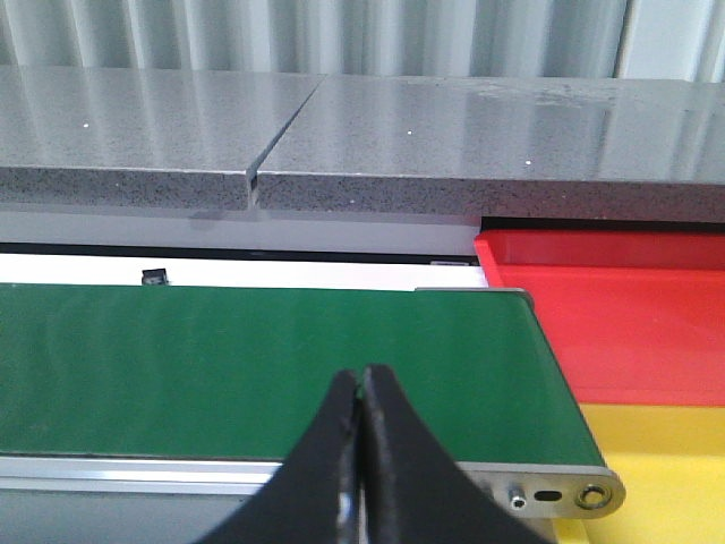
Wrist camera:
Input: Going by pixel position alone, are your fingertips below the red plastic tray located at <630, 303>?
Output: Yes.
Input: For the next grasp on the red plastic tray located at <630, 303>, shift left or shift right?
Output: Hmm, right.
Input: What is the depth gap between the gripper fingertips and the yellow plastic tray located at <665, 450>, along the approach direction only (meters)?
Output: The yellow plastic tray located at <665, 450>: 0.176 m.
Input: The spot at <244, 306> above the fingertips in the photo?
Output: Yes.
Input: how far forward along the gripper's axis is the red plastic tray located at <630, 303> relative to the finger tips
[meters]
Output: 0.354 m.
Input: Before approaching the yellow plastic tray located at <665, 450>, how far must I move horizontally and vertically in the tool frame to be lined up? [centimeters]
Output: Move 17.7 cm right and 15.2 cm down.
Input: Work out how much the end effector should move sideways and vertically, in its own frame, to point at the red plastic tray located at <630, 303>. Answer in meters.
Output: Move the gripper 0.233 m right and 0.139 m down.
